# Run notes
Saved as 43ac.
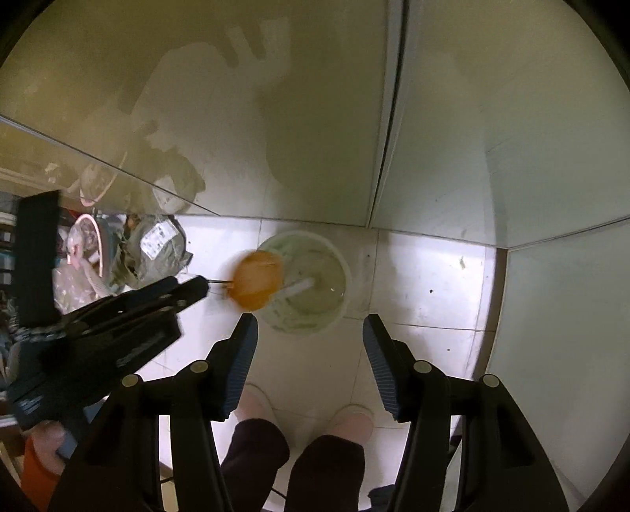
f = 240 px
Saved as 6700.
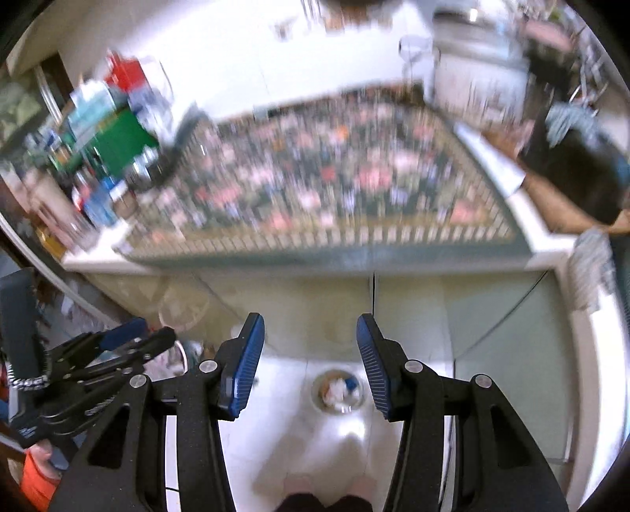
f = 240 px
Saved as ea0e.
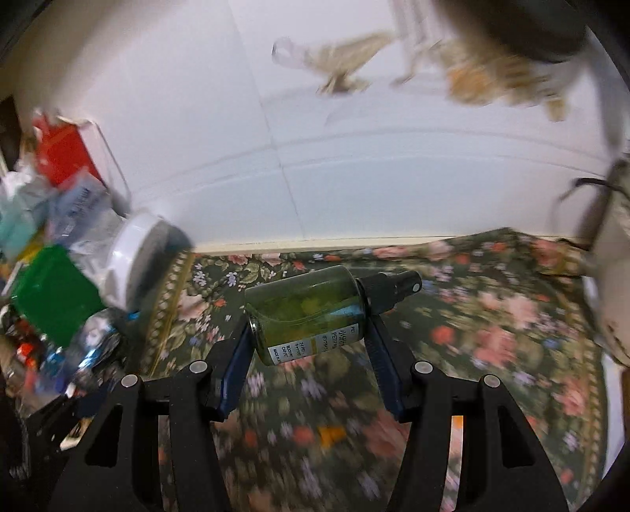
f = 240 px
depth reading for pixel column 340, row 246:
0.409 m
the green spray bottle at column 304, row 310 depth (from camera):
0.102 m
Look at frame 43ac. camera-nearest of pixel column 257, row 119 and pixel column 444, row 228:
pixel column 257, row 119
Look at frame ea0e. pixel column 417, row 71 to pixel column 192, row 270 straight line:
0.483 m
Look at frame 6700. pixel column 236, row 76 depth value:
0.565 m
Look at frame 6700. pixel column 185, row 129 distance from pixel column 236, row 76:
0.229 m
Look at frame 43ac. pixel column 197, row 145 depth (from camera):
0.174 m
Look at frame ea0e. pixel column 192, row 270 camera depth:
0.424 m
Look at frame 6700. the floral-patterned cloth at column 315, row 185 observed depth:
0.373 m
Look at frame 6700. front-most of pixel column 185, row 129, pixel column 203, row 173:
pixel column 203, row 173
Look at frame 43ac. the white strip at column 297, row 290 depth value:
0.468 m
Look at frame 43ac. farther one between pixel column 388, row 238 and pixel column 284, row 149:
pixel column 388, row 238
